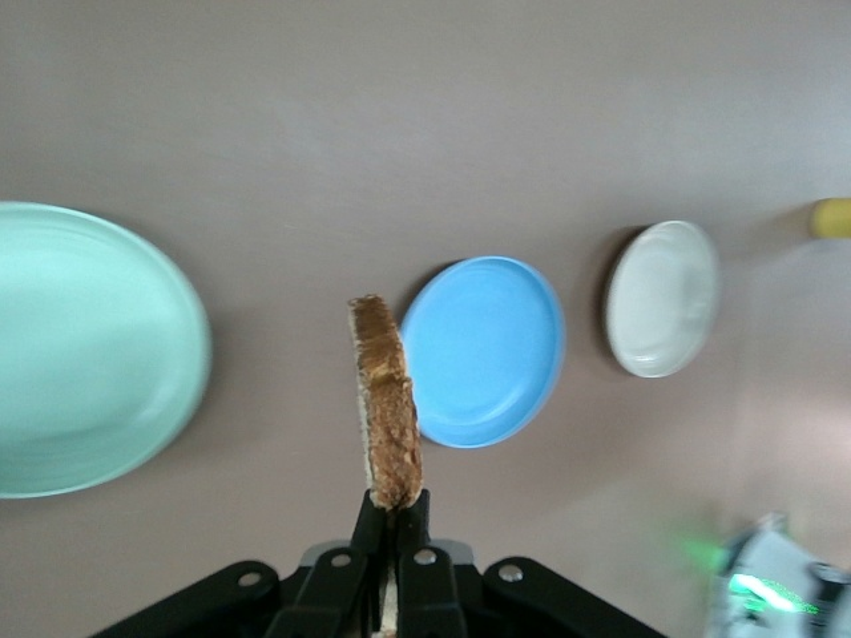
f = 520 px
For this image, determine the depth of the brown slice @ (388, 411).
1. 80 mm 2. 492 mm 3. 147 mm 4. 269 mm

3

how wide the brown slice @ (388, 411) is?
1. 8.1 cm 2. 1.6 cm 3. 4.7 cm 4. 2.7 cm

2

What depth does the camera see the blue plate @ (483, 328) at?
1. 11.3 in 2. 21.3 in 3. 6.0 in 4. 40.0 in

2

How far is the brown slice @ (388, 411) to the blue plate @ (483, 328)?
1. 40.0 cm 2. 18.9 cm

1

